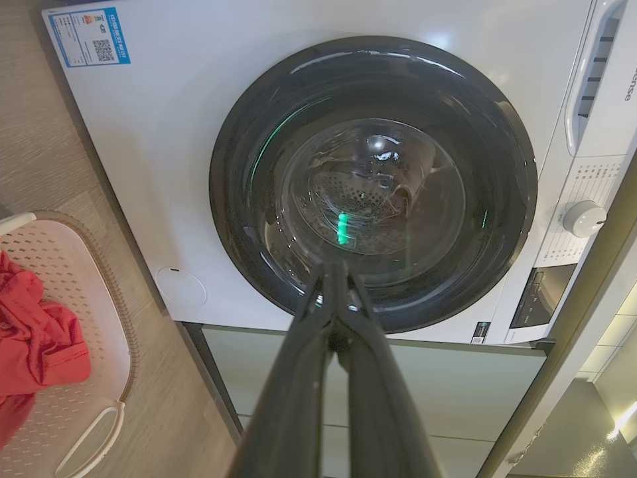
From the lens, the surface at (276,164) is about 19.2 inches away.
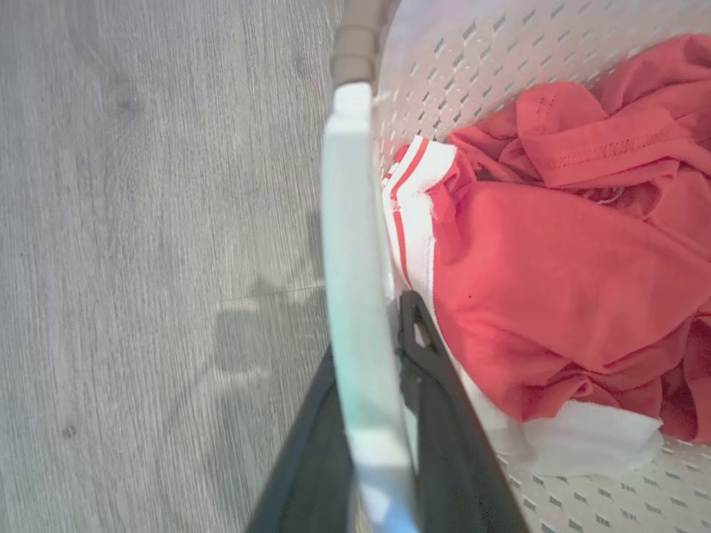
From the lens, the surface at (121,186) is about 11.8 inches away.
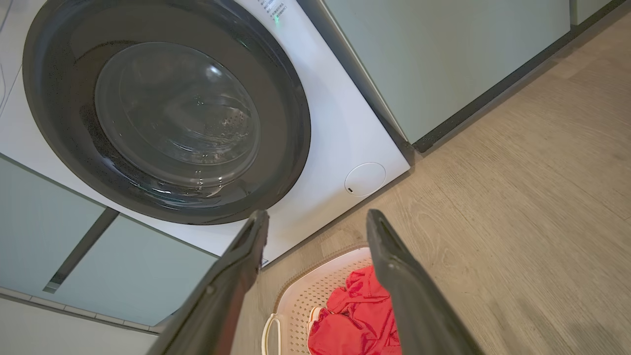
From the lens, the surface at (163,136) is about 19.8 inches away.
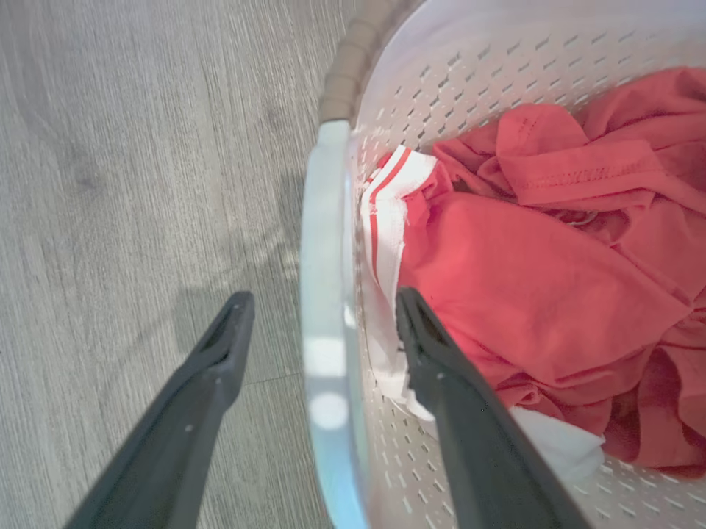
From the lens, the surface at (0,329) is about 9.7 inches away.
